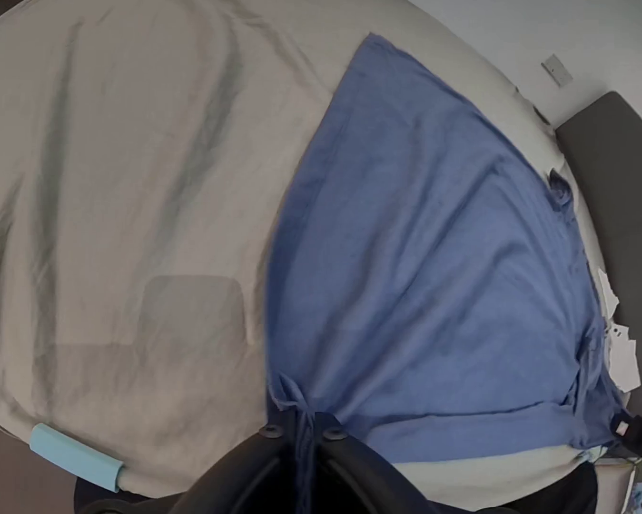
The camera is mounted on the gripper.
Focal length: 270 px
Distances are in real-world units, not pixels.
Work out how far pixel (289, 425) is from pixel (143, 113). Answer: 0.205 m
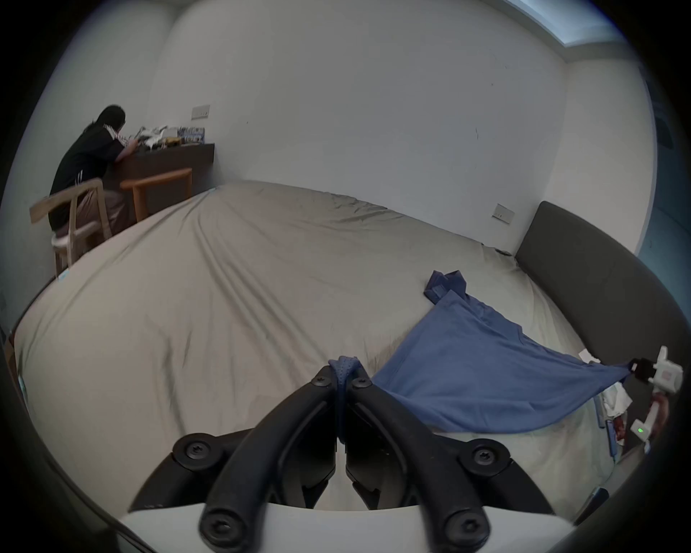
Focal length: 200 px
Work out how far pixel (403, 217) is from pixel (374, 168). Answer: 0.329 m
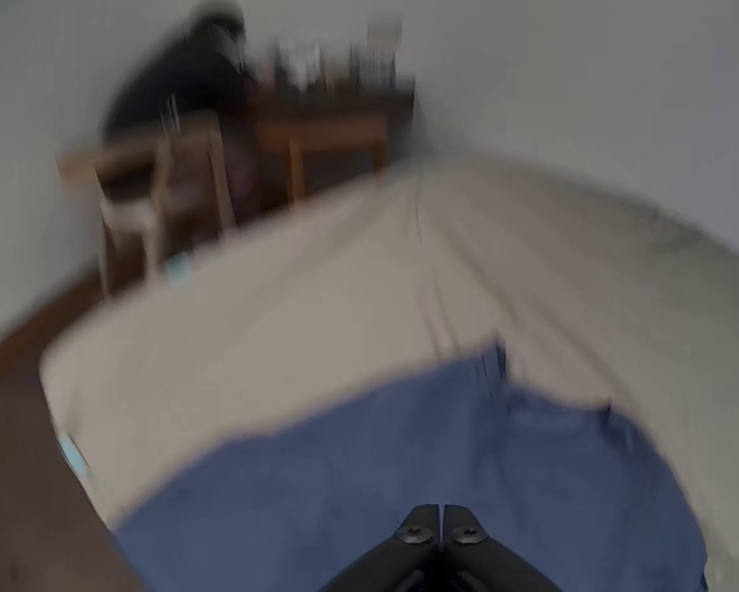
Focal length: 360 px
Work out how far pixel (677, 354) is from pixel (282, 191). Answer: 1.282 m
